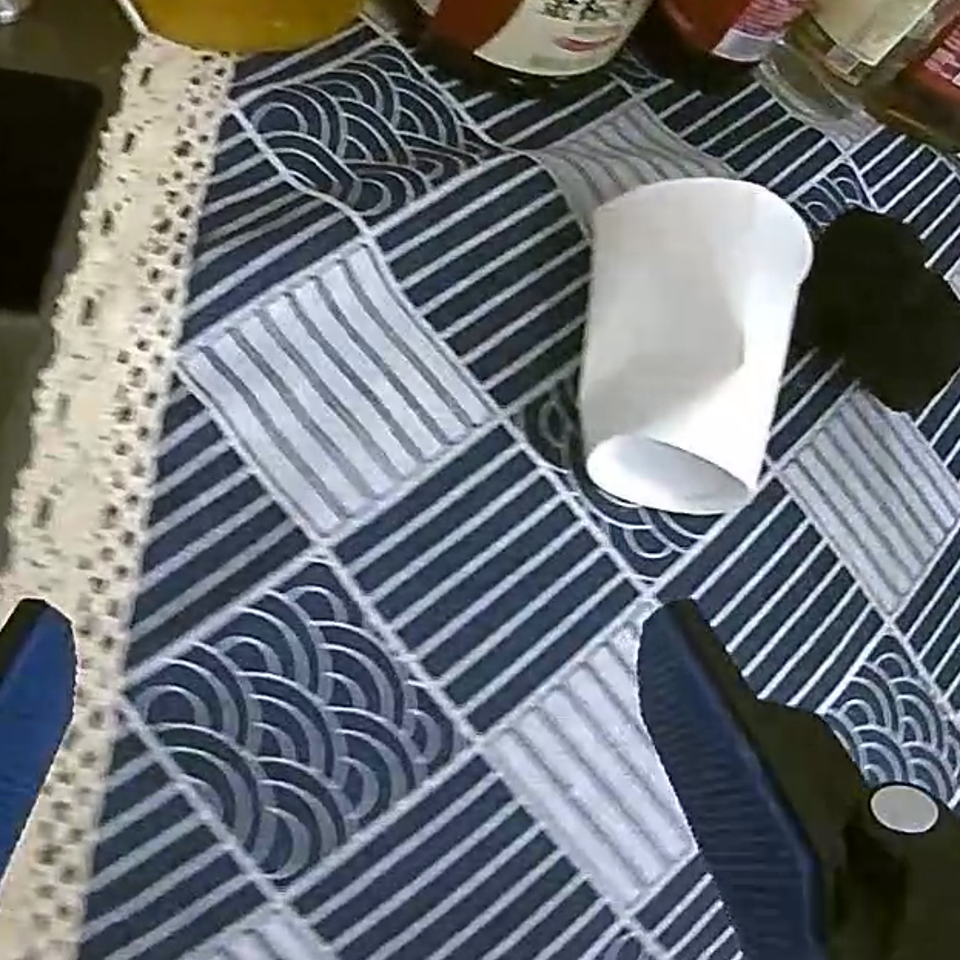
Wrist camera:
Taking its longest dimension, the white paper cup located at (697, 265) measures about 10 cm.
